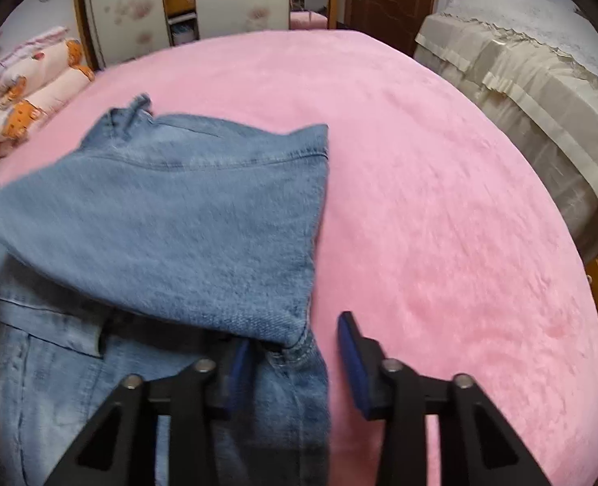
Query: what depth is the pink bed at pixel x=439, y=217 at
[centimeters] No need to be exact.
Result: approx. 20 centimeters
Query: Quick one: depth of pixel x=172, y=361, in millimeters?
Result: approx. 119 millimeters
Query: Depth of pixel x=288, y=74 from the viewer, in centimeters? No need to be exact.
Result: approx. 41 centimeters
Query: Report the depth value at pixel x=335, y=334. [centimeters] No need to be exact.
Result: approx. 14 centimeters
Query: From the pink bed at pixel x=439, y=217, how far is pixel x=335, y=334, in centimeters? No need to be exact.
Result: approx. 14 centimeters
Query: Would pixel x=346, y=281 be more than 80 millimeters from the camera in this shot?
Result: yes
